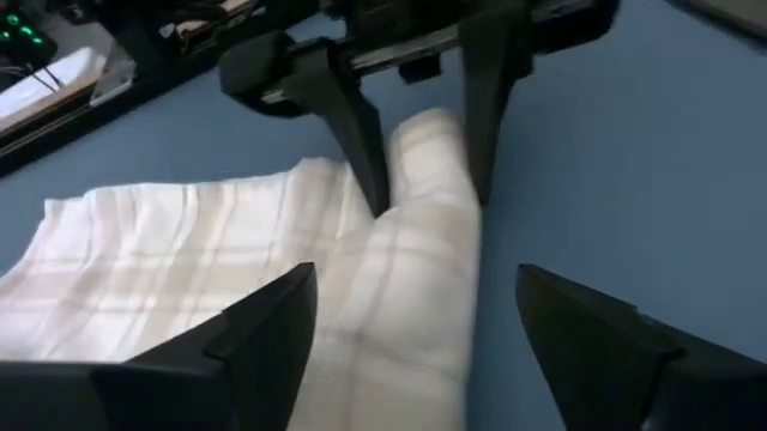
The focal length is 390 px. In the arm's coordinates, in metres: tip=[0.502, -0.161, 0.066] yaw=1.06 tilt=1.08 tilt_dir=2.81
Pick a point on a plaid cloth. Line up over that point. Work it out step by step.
Plaid cloth: at (150, 253)
Spot straight below the gripper: (470, 376)
Gap right in the picture ~ -0.203 m
Gap up in the picture ~ 0.097 m
Picture right, in the arm's axes = (cos(yaw), sin(yaw)) = (cos(1.06), sin(1.06)) = (0.489, 0.872)
Picture up, in the arm's axes = (-sin(yaw), cos(yaw)) = (-0.872, 0.489)
Move = gap right * picture right + gap up * picture up = -0.203 * (0.489, 0.872) + 0.097 * (-0.872, 0.489) = (-0.184, -0.130) m
Target = tip + move = (0.502, -0.161) + (-0.184, -0.130) = (0.318, -0.291) m
Distance to move = sqrt((-0.184)**2 + (-0.130)**2) = 0.225 m
Lined up already (within 0.02 m)? 0.225 >= 0.02, so no
